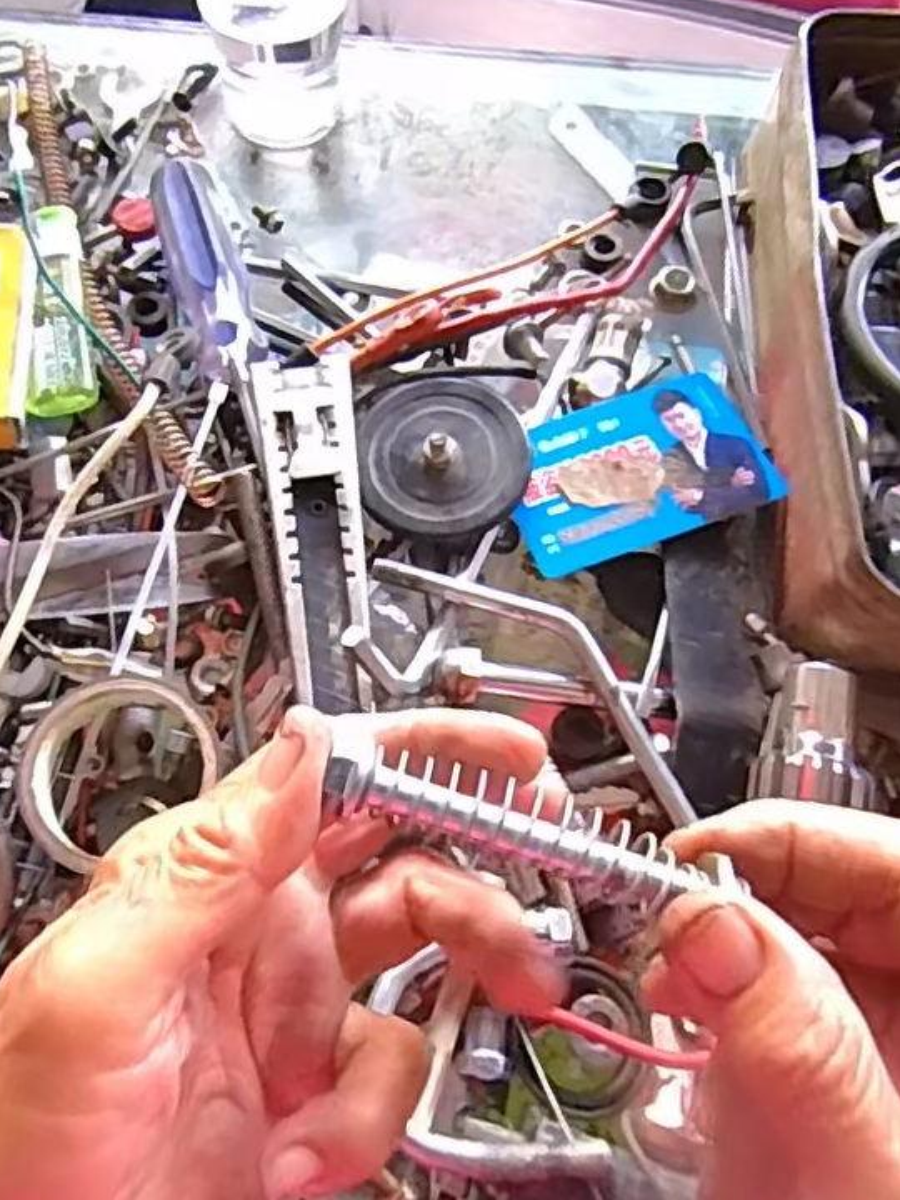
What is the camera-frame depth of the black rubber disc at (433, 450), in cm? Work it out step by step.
Edge pixels: (358, 459), (532, 459)
Real size across the line of sight ≈ 5.6 cm
Size in the image = 532 − 358 = 174 px
Focal length ≈ 930 px
Depth = focal length × real size ÷ size in the image = 930 × 5.6 ÷ 174 = 29.9 cm
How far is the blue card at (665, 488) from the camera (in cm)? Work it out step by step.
Edge pixels: (512, 519), (750, 431)
Real size across the line of sight ≈ 8.3 cm
Size in the image = √((750 − 512)² + (519 − 431)²) = 254 px
Depth = focal length × real size ÷ size in the image = 930 × 8.3 ÷ 254 = 30.4 cm
